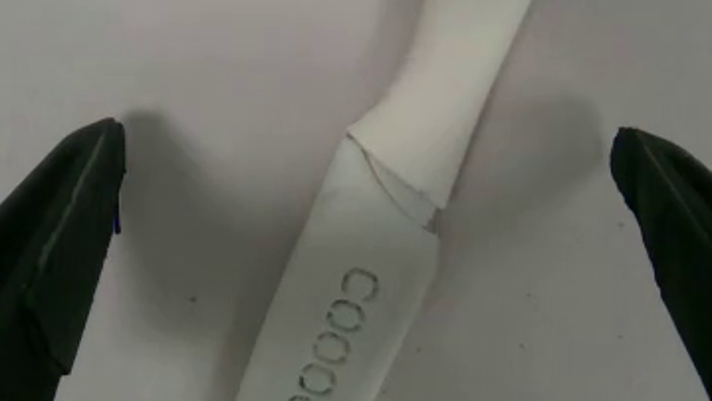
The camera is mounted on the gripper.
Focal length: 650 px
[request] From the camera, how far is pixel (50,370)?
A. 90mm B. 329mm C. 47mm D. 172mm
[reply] A
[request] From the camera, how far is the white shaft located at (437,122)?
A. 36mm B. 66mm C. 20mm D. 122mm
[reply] D
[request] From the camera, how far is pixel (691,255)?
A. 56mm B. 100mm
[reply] B
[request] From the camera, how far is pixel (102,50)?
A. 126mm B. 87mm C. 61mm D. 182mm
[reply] A
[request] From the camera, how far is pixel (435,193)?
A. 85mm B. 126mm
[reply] B
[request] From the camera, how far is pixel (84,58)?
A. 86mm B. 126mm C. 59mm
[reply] B
